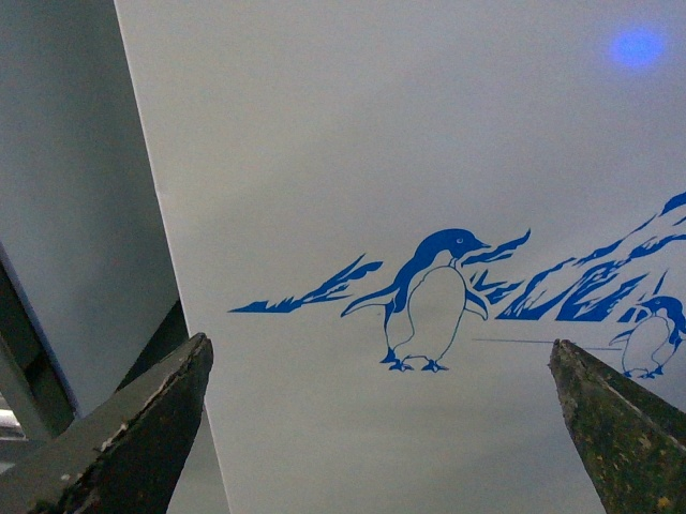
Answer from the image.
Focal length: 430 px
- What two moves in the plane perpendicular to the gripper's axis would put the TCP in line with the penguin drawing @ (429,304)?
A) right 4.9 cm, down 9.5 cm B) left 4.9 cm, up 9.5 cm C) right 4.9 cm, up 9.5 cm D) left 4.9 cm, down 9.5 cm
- A
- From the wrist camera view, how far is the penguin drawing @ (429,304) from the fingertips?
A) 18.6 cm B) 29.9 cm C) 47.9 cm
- A
